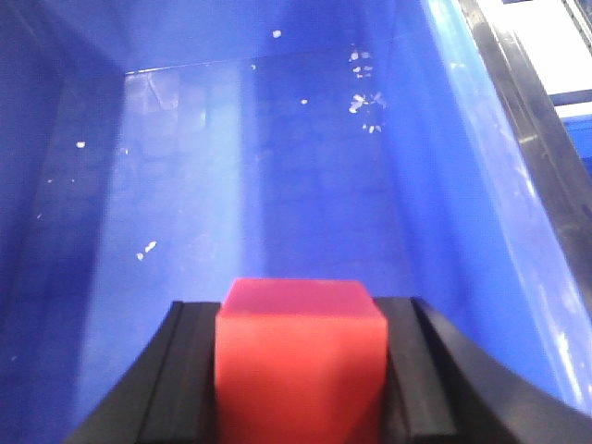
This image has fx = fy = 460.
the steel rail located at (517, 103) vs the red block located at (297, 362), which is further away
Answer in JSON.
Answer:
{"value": "steel rail"}
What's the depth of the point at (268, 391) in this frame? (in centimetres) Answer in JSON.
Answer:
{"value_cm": 8.8}
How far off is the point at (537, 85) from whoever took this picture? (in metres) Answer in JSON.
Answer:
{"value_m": 0.436}
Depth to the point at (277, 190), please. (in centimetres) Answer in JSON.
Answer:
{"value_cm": 39.2}
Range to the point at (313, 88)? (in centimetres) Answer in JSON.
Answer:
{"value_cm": 45.2}
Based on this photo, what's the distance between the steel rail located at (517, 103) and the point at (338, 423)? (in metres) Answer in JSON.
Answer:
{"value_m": 0.412}
